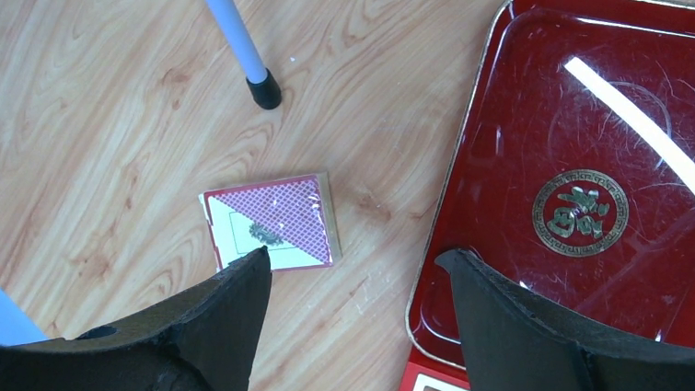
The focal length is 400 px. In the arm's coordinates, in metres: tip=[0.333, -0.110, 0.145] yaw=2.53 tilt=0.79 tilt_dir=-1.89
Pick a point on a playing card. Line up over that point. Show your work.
Playing card: at (271, 221)
Going straight down, the gripper lands at: (414, 210)
Offset right in the picture ≈ -0.097 m
Offset up in the picture ≈ -0.010 m
Picture right, in the arm's axes = (cos(yaw), sin(yaw)) = (cos(2.53), sin(2.53)) = (-0.819, 0.574)
Picture up, in the arm's axes = (-sin(yaw), cos(yaw)) = (-0.574, -0.819)
Move = offset right · picture right + offset up · picture up = -0.097 · (-0.819, 0.574) + (-0.010) · (-0.574, -0.819) = (0.085, -0.047) m
Goal = tip + move = (0.333, -0.110) + (0.085, -0.047) = (0.418, -0.157) m
Distance to move = √(0.085² + (-0.047)²) = 0.097 m
Lined up already (within 0.02 m)? 0.097 ≥ 0.02, so no
